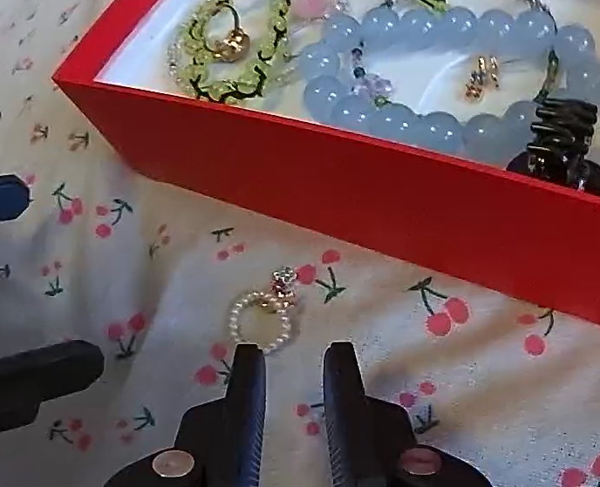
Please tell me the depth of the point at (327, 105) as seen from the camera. 13.7 cm, roughly.
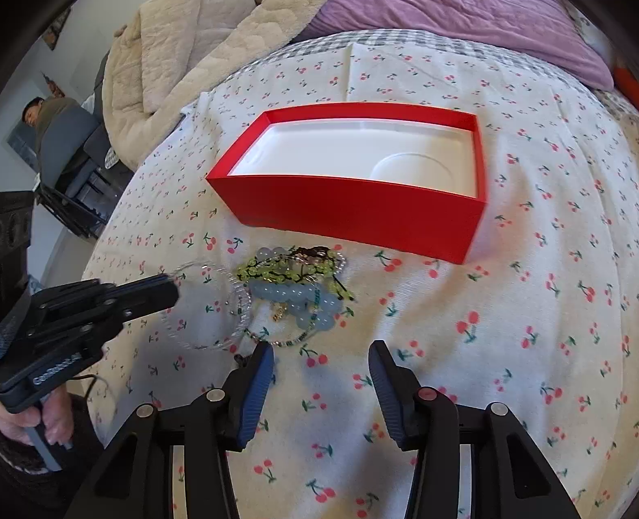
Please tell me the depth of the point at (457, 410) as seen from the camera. 6.1 cm, roughly.
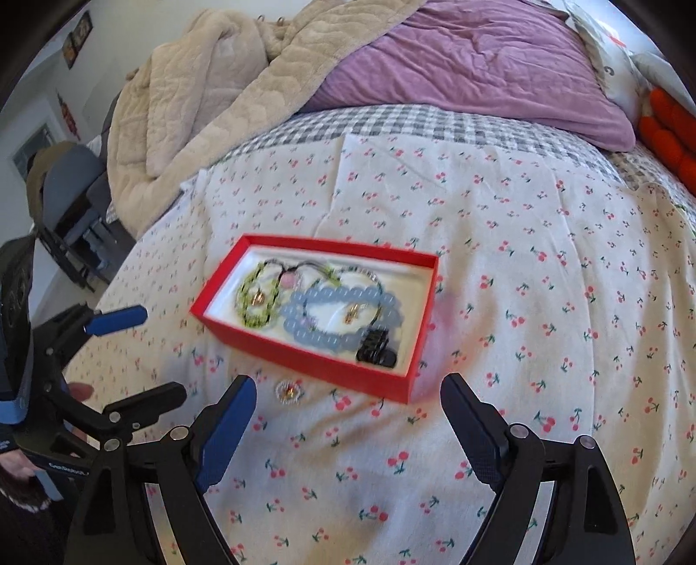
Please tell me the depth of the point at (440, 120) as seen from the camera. 34.9 cm, roughly.
